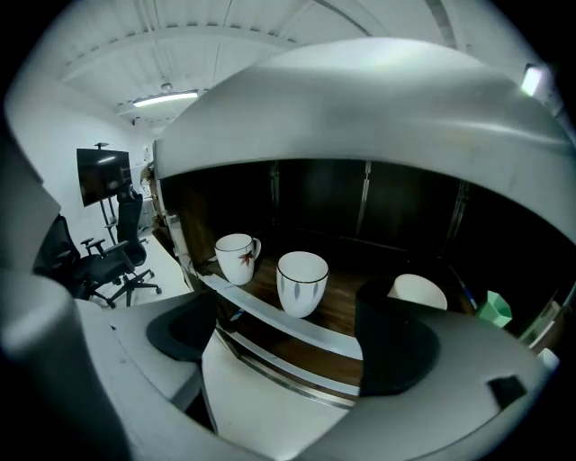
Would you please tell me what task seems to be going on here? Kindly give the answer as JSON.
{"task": "reaching toward cups on a dark brown surface, possibly to pick one up"}
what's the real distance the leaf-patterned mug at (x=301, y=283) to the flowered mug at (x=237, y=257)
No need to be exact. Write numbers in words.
thirteen centimetres
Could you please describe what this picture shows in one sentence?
A wide-angle view from a gripper shows several white cups, some with painted designs, and a green object on a dark brown surface, with black office chairs and a screen on a stand in the room to the left.
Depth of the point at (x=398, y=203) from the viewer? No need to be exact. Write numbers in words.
thirty-nine centimetres
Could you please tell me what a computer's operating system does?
An operating system manages a computer's hardware and lets other programs run on it.
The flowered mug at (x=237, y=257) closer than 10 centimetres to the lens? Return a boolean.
false
